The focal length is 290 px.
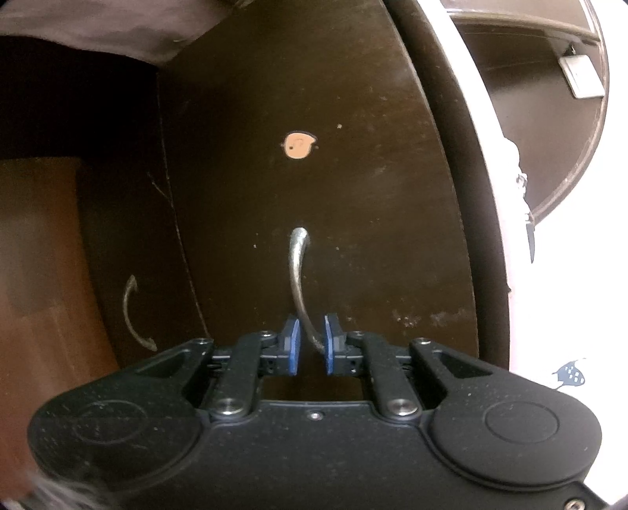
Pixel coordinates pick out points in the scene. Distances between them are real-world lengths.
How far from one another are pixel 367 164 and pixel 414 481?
12.8 centimetres

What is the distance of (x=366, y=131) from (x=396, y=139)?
15 mm

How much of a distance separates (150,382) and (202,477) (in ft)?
0.117

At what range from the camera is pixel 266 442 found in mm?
47

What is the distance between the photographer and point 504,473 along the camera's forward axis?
0.031 metres

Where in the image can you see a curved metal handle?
(298, 274)

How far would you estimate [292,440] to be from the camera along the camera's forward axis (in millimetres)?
48

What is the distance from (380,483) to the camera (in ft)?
0.124

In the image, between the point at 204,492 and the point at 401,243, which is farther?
the point at 401,243

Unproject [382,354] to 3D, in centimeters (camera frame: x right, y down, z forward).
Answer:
(2.0, 3.0, 8.6)

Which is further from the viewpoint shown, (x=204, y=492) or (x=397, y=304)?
(x=397, y=304)

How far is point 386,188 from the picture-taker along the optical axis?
0.134 meters

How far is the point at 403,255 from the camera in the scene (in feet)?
0.449

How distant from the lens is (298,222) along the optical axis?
15.6cm

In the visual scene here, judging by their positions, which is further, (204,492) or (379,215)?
(379,215)

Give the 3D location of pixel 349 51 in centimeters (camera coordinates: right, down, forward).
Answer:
(1.7, -10.9, 12.7)

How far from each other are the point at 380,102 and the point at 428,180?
4.5 cm

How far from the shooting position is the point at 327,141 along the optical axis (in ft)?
0.462
